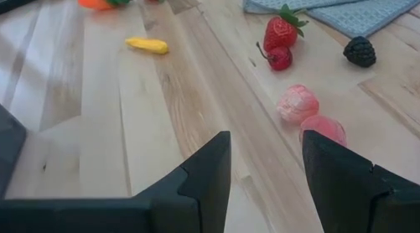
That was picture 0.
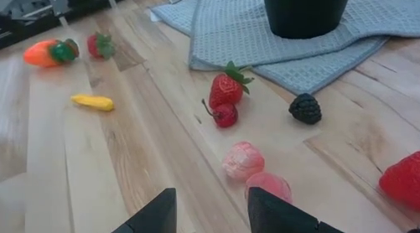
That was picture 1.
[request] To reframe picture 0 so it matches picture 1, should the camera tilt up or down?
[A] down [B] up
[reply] B
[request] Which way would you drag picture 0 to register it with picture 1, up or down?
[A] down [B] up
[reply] A
